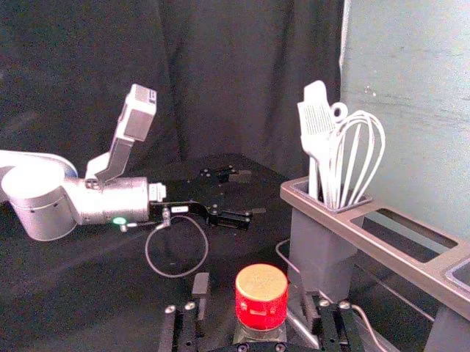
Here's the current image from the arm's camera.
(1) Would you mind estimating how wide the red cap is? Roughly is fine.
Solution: 1 inch
